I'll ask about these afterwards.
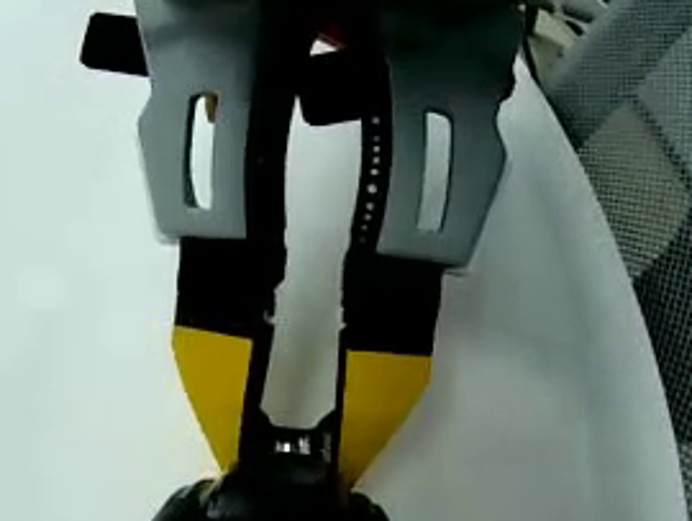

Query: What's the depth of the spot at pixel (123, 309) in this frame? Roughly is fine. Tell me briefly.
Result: Close to 183 mm.
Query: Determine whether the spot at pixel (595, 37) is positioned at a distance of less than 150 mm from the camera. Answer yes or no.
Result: No.
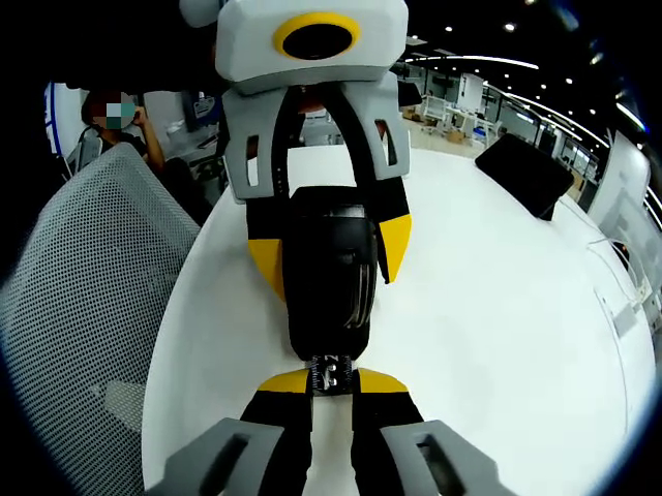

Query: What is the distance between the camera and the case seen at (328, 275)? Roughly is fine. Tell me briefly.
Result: Around 94 mm.
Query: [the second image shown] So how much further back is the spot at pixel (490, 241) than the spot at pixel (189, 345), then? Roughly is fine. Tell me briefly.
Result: It's 84 mm farther away.
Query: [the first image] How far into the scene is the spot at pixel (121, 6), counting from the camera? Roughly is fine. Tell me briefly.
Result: It's about 371 mm away.
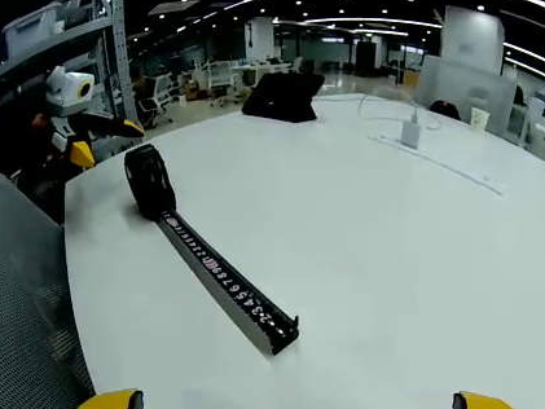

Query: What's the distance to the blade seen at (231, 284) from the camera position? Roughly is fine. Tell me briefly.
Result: Maybe 216 mm.
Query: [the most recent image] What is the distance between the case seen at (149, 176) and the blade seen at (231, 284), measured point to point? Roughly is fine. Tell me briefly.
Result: It's about 183 mm.
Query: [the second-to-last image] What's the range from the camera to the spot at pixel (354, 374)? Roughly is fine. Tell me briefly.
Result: About 102 mm from the camera.
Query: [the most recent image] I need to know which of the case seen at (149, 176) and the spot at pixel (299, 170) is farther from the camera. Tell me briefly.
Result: My answer is the spot at pixel (299, 170).
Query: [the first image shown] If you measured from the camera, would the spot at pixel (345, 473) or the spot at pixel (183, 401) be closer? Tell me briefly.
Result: The spot at pixel (345, 473), I think.
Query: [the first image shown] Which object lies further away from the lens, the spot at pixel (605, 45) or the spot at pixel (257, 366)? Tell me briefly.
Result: The spot at pixel (605, 45) is the more distant one.
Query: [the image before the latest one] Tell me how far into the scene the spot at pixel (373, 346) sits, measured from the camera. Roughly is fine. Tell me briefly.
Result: Estimated at 137 mm.
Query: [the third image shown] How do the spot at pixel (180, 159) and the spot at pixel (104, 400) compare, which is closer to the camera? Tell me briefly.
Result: Closer: the spot at pixel (104, 400)
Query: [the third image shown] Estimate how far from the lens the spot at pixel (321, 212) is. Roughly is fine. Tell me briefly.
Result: It's roughly 316 mm from the lens.
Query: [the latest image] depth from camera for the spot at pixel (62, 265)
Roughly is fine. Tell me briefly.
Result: Its depth is about 296 mm.
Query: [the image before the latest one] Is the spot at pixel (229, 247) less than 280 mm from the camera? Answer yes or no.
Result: Yes.
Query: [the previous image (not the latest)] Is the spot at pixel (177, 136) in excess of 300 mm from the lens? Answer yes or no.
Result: Yes.
